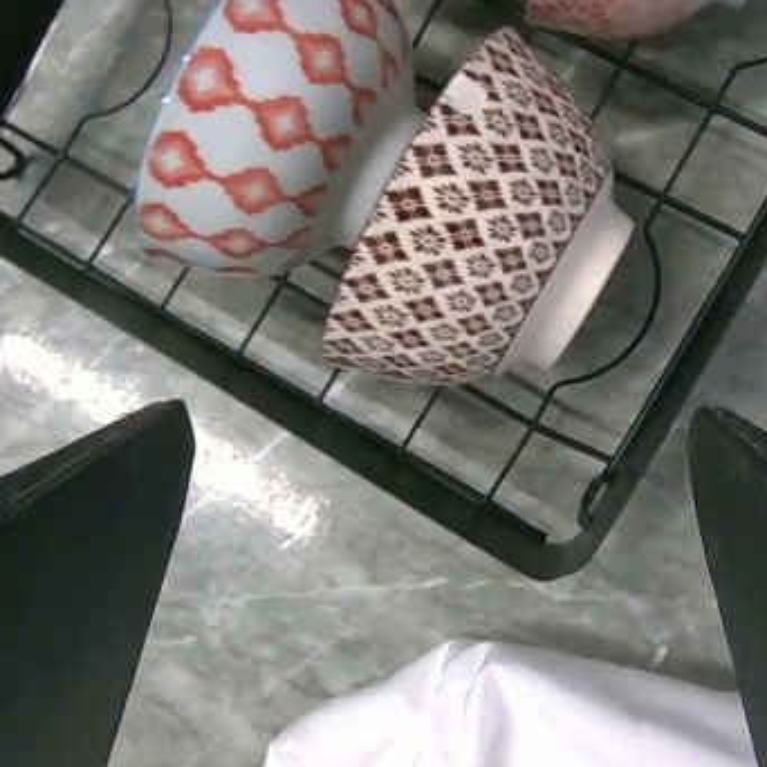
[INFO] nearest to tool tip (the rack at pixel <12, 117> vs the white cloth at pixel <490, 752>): white cloth
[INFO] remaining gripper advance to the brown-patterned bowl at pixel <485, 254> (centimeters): 7.6
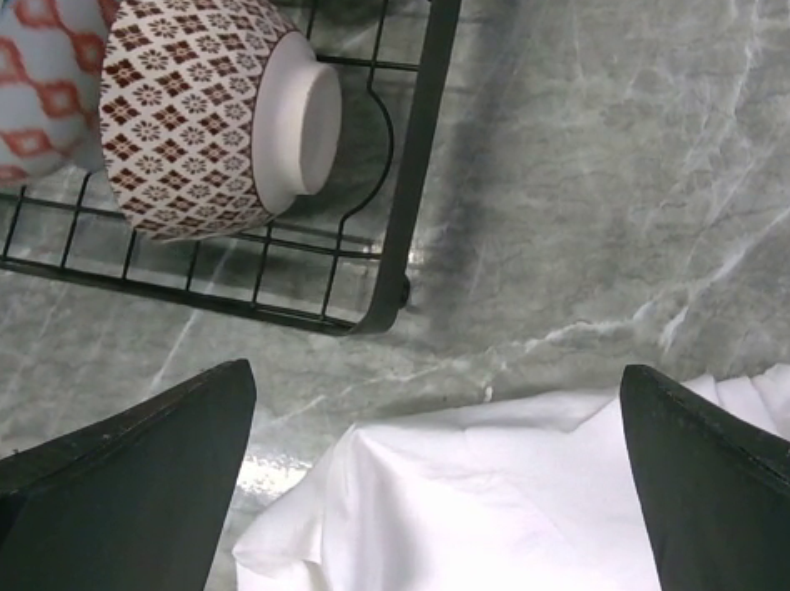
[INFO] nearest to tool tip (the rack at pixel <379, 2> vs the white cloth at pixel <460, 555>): white cloth
